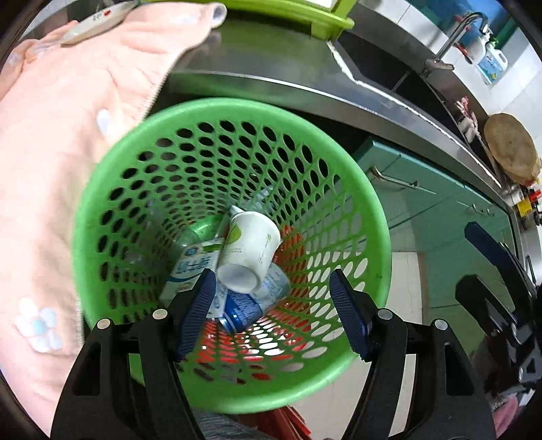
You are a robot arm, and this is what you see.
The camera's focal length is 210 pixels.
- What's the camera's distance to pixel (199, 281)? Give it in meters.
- Roughly 0.097 m from the viewpoint.
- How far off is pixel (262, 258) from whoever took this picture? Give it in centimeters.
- Approximately 23.9 cm.
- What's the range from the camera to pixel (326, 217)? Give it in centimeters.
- Its depth is about 24.2 cm.
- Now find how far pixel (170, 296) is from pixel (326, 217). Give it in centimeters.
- I'd say 19.9 cm.
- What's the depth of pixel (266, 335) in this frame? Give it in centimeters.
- Estimated at 21.9 cm.
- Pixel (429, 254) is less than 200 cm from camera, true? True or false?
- True
